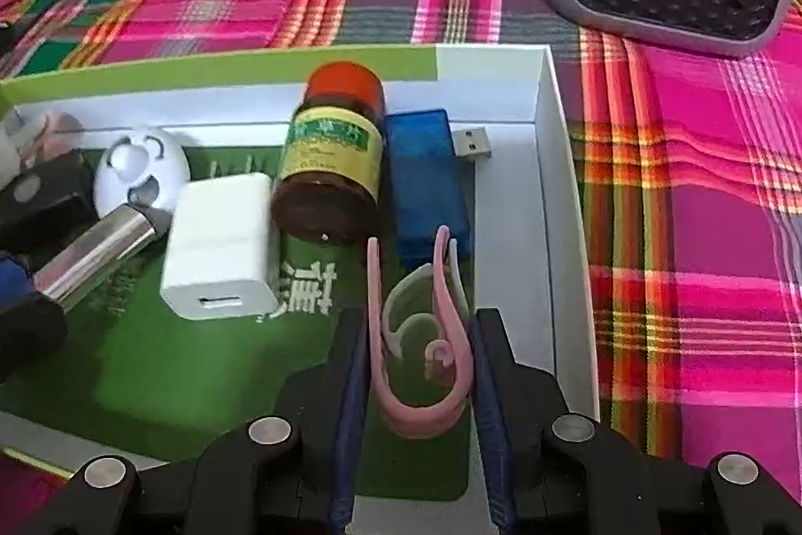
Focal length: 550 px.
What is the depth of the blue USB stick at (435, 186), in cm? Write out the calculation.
Actual size ~ 2.2 cm
Endpoints: (390, 193), (464, 183)
Size in the image = sqrt((464 - 390)**2 + (193 - 183)**2) = 75 px
Distance = focal length * actual size / size in the image = 550 * 2.2 / 75 = 16.1 cm
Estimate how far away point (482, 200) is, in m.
0.17
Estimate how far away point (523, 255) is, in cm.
16.0
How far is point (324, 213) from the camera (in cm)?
15.4
